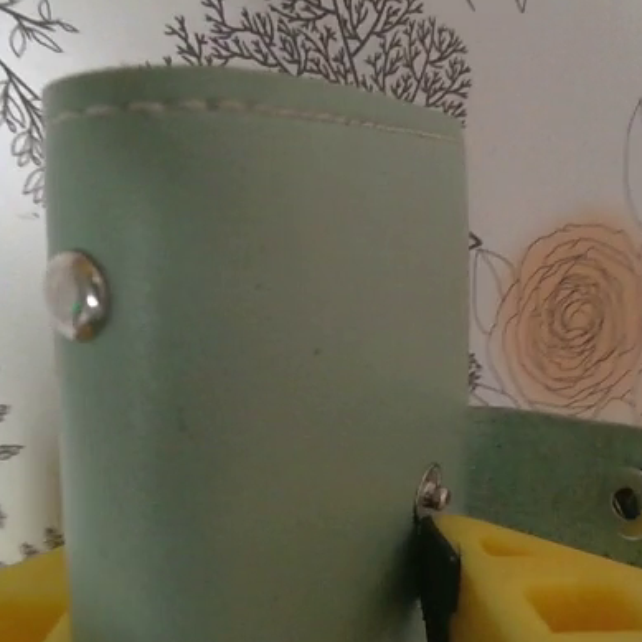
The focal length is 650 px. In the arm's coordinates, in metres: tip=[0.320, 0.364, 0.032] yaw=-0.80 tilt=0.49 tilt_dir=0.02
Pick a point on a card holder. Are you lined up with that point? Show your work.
Card holder: at (251, 403)
Where the gripper would land: (296, 548)
Gap right in the image ≈ -0.014 m
Gap up in the image ≈ 0.029 m
Image right, in the arm's axes = (cos(yaw), sin(yaw)) = (cos(-0.80), sin(-0.80)) = (0.697, -0.717)
Image up, in the arm's axes = (-sin(yaw), cos(yaw)) = (0.717, 0.697)
Move = gap right × image right + gap up × image up = -0.014 × (0.697, -0.717) + 0.029 × (0.717, 0.697) = (0.011, 0.030) m
Goal = tip + move = (0.320, 0.364) + (0.011, 0.030) = (0.331, 0.394) m
Length of the move = √(0.011² + 0.030²) = 0.032 m
Lined up (within 0.02 m)? 0.032 ≥ 0.02, so no
